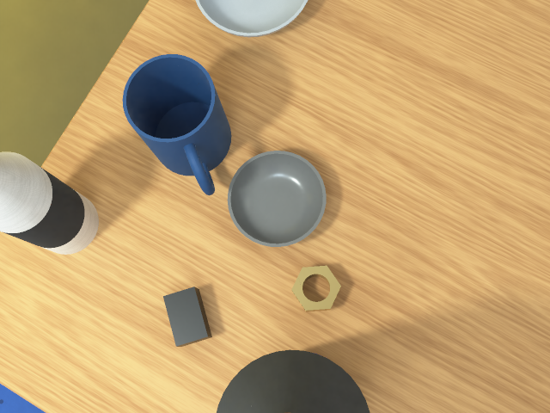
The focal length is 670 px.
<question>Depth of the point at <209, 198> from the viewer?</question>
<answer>64.3 centimetres.</answer>
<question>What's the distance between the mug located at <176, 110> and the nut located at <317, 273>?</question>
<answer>21.3 centimetres.</answer>
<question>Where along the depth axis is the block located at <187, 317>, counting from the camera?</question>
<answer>59.5 centimetres.</answer>
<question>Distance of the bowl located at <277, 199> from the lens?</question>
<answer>63.5 centimetres.</answer>
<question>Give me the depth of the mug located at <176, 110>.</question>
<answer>66.0 centimetres.</answer>
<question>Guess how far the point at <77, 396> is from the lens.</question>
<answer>61.1 centimetres.</answer>
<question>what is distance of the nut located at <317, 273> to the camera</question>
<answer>60.1 centimetres.</answer>
